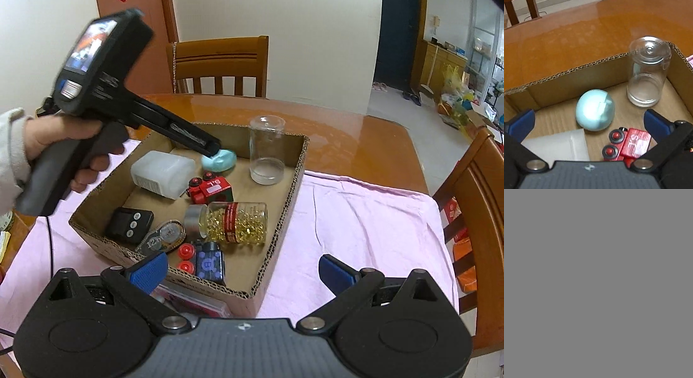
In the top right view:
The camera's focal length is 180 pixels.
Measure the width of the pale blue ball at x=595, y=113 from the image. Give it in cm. Probably around 5.1 cm.
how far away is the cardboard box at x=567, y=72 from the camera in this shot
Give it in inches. The cardboard box at x=567, y=72 sits about 9.1 in away.
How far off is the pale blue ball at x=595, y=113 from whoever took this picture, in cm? 22.1 cm or so.
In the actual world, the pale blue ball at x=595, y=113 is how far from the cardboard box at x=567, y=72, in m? approx 0.062 m
